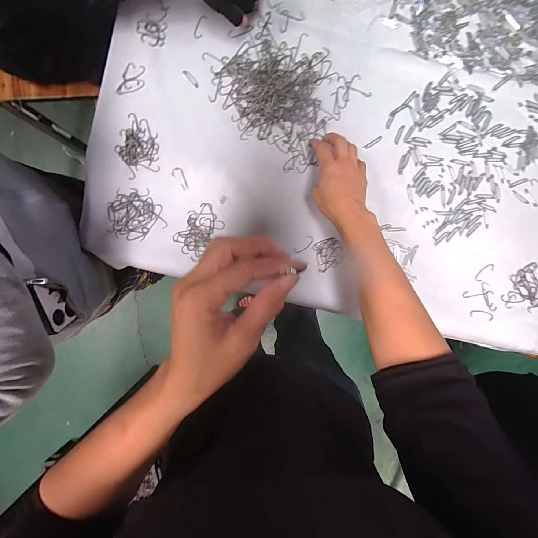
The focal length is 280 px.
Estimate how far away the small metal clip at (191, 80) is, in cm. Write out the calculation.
Edge pixels: (183, 70), (198, 87)
True size ≈ 3.6 cm
Size in the image = √((198 − 183)² + (87 − 70)²) = 23 px
Depth = focal length × true size / size in the image = 280 × 3.6 / 23 = 43.8 cm
